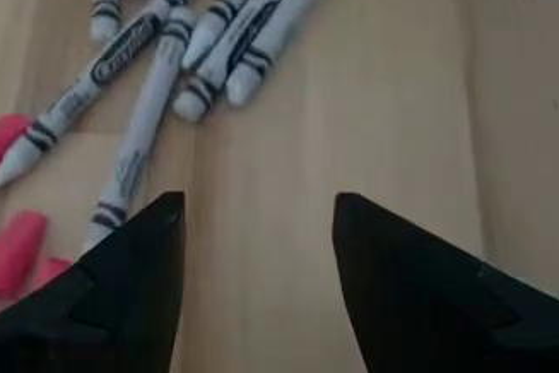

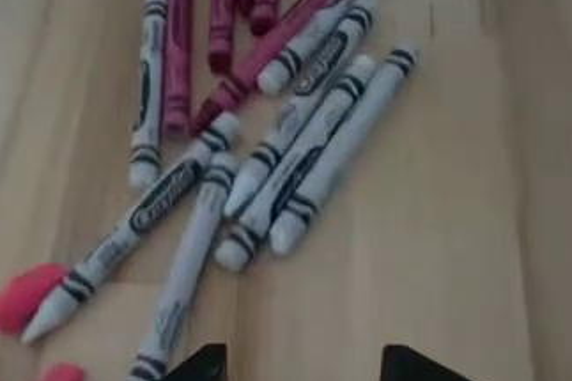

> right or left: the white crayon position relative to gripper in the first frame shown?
Left
